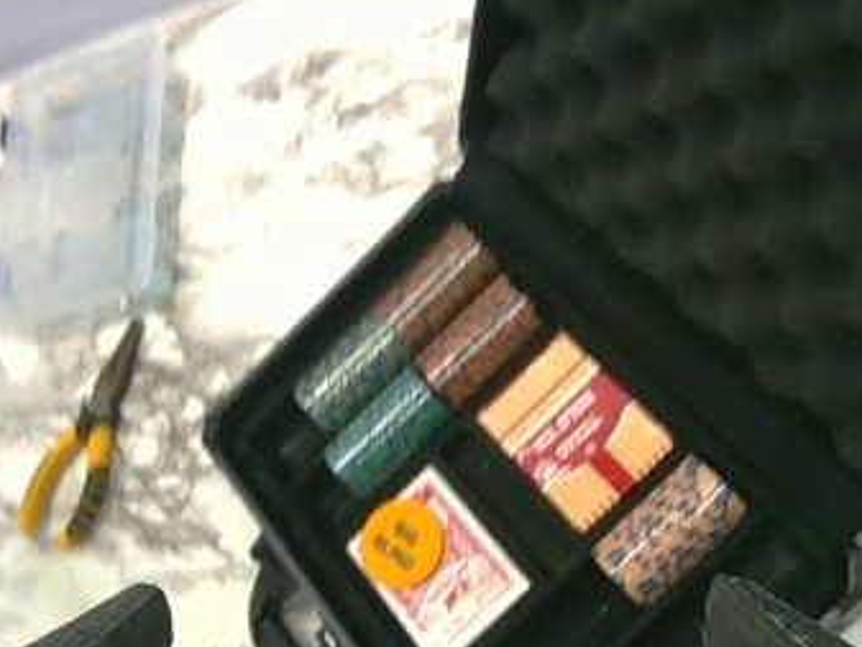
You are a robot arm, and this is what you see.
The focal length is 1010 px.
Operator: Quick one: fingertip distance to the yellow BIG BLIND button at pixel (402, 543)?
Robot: 391 millimeters.
